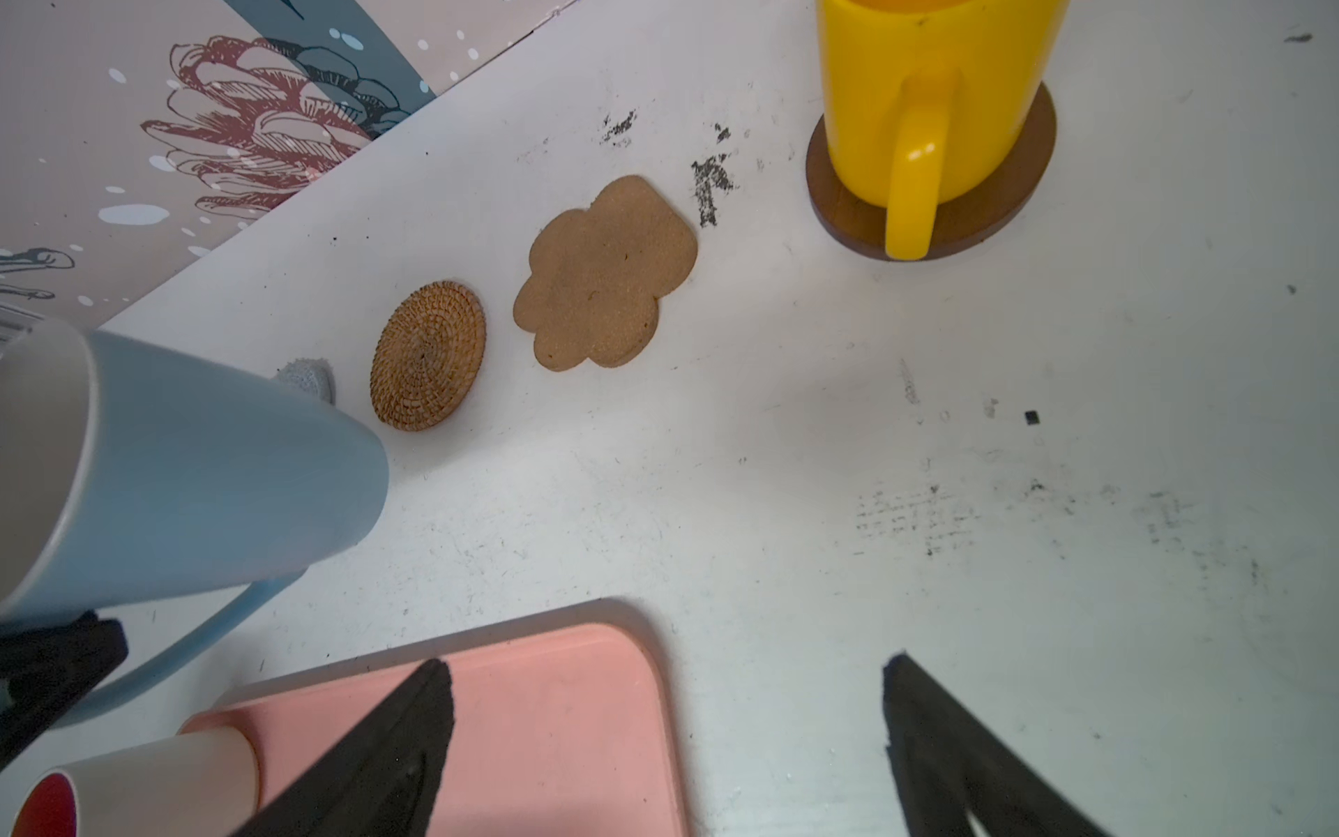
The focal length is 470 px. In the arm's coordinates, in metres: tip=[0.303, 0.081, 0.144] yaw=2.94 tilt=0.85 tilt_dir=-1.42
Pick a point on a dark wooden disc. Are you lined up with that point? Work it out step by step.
Dark wooden disc: pixel (981, 218)
Where the gripper would land if it went straight down: (777, 626)
Gap right in the picture ≈ 0.106 m
Gap up in the picture ≈ 0.165 m
Picture right, in the arm's axes = (cos(yaw), sin(yaw)) = (cos(2.94), sin(2.94)) = (-0.980, 0.200)
Picture up, in the arm's axes = (-sin(yaw), cos(yaw)) = (-0.200, -0.980)
Move = gap right * picture right + gap up * picture up = 0.106 * (-0.980, 0.200) + 0.165 * (-0.200, -0.980) = (-0.137, -0.141) m
Target = tip + move = (0.303, 0.081) + (-0.137, -0.141) = (0.166, -0.060) m
Length of the move = sqrt((-0.137)^2 + (-0.141)^2) = 0.197 m
Lined up (within 0.02 m)? 0.197 >= 0.02, so no
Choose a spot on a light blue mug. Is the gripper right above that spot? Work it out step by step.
Light blue mug: pixel (188, 470)
Where the gripper would land if it went straight down: (777, 626)
Gap right in the picture ≈ -0.156 m
Gap up in the picture ≈ 0.048 m
Picture right, in the arm's axes = (cos(yaw), sin(yaw)) = (cos(2.94), sin(2.94)) = (-0.980, 0.200)
Picture up, in the arm's axes = (-sin(yaw), cos(yaw)) = (-0.200, -0.980)
Move = gap right * picture right + gap up * picture up = -0.156 * (-0.980, 0.200) + 0.048 * (-0.200, -0.980) = (0.143, -0.078) m
Target = tip + move = (0.303, 0.081) + (0.143, -0.078) = (0.446, 0.003) m
Length of the move = sqrt(0.143^2 + (-0.078)^2) = 0.163 m
Lined up (within 0.02 m)? 0.163 >= 0.02, so no
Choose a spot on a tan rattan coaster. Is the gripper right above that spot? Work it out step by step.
Tan rattan coaster: pixel (426, 354)
Where the gripper would land if it went straight down: (777, 626)
Gap right in the picture ≈ -0.238 m
Gap up in the picture ≈ 0.163 m
Picture right, in the arm's axes = (cos(yaw), sin(yaw)) = (cos(2.94), sin(2.94)) = (-0.980, 0.200)
Picture up, in the arm's axes = (-sin(yaw), cos(yaw)) = (-0.200, -0.980)
Move = gap right * picture right + gap up * picture up = -0.238 * (-0.980, 0.200) + 0.163 * (-0.200, -0.980) = (0.201, -0.207) m
Target = tip + move = (0.303, 0.081) + (0.201, -0.207) = (0.504, -0.126) m
Length of the move = sqrt(0.201^2 + (-0.207)^2) = 0.289 m
Lined up (within 0.02 m)? 0.289 >= 0.02, so no
